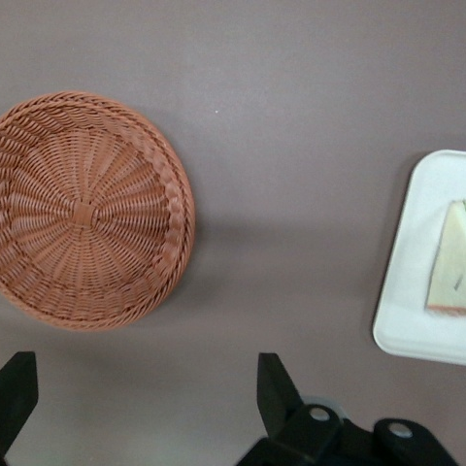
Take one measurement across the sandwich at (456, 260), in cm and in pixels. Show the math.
Real span ≈ 14.6 cm
Endpoints: (456, 202), (456, 315)
Span in the image = 315 − 202 = 113 px
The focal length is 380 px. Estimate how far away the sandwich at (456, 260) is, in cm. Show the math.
Depth = focal length × real span ÷ span in the image = 380 × 14.6 ÷ 113 = 49.1 cm
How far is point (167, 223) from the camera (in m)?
0.483
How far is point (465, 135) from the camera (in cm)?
43.8
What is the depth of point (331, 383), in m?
0.524
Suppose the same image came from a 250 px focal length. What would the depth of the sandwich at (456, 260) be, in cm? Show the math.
Depth = focal length × real span ÷ span in the image = 250 × 14.6 ÷ 113 = 32.3 cm
